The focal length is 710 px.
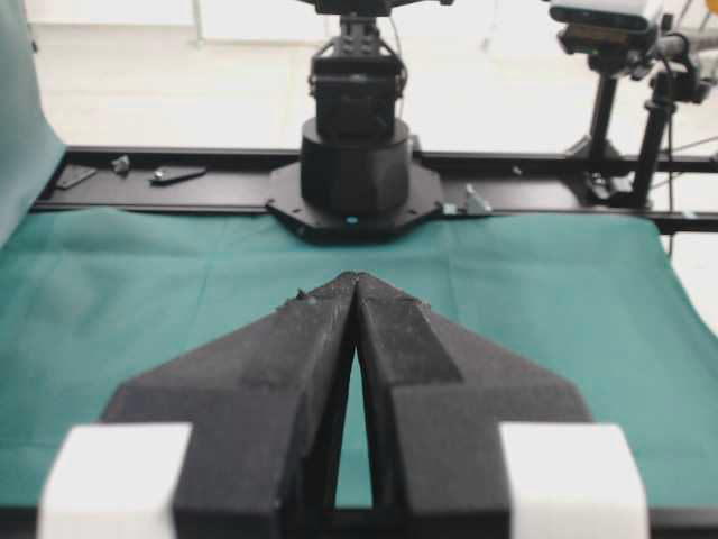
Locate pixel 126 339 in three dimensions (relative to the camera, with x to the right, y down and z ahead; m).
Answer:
(-0.167, 0.057, 0.543)

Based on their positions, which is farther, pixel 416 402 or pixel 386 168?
pixel 386 168

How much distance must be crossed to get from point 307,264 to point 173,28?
292.5cm

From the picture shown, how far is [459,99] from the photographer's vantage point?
2.807m

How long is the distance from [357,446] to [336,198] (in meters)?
0.282

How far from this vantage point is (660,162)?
0.825 metres

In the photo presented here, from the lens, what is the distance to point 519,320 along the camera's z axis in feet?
1.911

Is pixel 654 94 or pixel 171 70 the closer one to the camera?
pixel 654 94

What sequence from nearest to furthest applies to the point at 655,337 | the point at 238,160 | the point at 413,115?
the point at 655,337 → the point at 238,160 → the point at 413,115

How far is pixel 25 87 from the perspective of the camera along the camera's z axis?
67.9cm

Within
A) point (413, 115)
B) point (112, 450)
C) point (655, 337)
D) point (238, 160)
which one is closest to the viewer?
point (112, 450)

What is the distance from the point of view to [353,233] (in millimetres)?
668

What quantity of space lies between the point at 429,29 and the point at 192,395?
130.63 inches

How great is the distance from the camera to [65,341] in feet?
1.758

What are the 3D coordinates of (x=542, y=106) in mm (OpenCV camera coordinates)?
(766, -621, 2785)

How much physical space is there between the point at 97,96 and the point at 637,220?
2.384 meters

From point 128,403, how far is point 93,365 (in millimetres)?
488

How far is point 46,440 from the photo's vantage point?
1.505 feet

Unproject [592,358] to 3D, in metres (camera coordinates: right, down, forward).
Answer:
(0.191, 0.072, 0.551)

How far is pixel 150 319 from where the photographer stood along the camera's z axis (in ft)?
1.852

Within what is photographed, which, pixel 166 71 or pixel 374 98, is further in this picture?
pixel 166 71

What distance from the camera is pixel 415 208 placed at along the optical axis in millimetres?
707

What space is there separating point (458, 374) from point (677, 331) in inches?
22.83
